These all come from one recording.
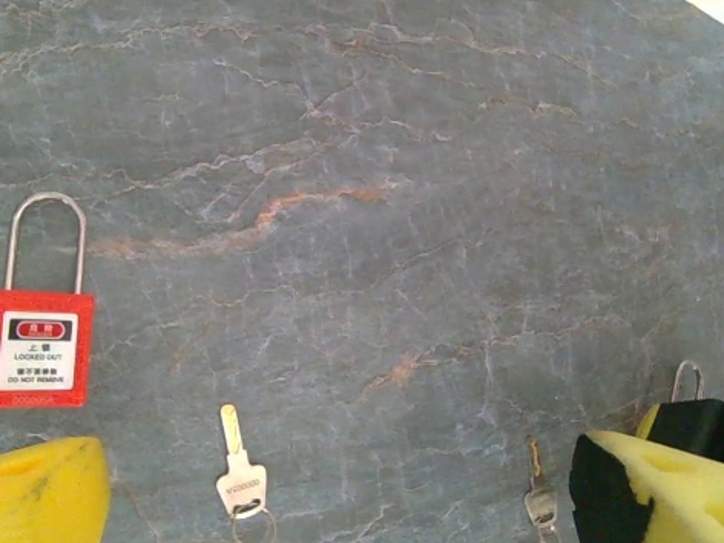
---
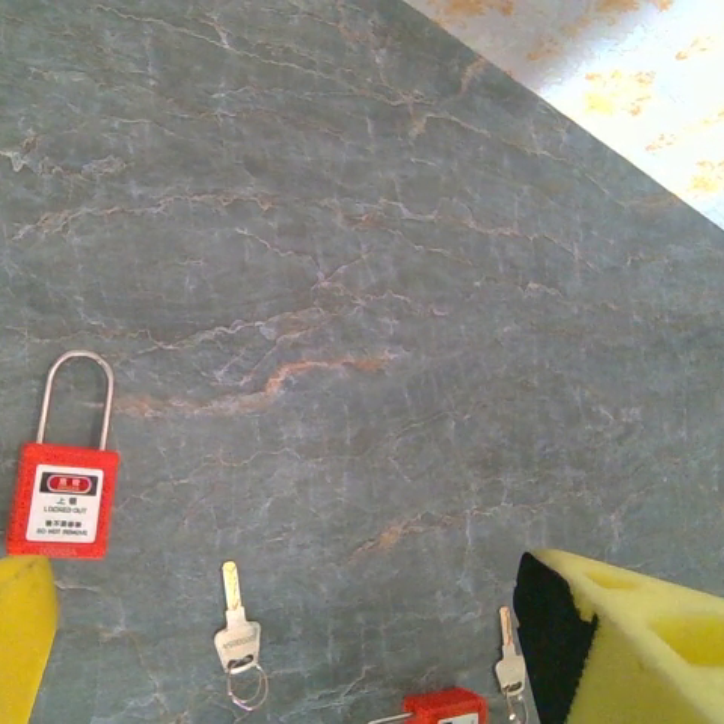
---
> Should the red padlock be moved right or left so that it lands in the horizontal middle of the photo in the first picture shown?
Right
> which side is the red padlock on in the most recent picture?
Left
